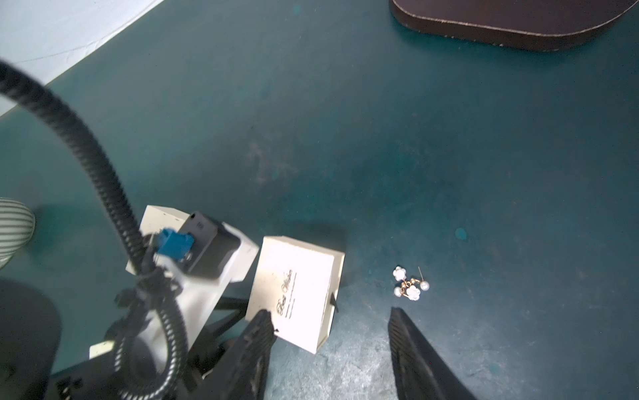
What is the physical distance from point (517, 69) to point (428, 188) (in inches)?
5.30

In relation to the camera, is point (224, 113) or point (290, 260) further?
point (224, 113)

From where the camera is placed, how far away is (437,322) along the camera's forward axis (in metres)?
0.201

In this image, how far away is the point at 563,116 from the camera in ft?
0.650

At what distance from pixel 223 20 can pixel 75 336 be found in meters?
0.509

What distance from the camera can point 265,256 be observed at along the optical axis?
0.213m

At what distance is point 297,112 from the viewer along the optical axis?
0.284m

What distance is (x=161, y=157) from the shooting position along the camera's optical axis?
34.6 cm

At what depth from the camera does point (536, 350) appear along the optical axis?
0.581 ft

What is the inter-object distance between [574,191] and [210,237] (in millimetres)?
290

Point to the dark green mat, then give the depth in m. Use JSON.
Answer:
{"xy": [449, 138], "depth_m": 0.224}

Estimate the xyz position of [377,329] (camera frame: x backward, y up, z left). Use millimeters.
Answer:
(-215, -118, -54)

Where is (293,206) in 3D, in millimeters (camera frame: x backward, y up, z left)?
(-263, -10, 31)

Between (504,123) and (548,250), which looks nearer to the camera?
(548,250)

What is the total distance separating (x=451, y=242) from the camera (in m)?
0.208

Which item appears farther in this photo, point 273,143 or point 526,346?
point 273,143

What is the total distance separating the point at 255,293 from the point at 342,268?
8.9 cm

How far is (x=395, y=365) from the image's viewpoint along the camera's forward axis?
0.274ft
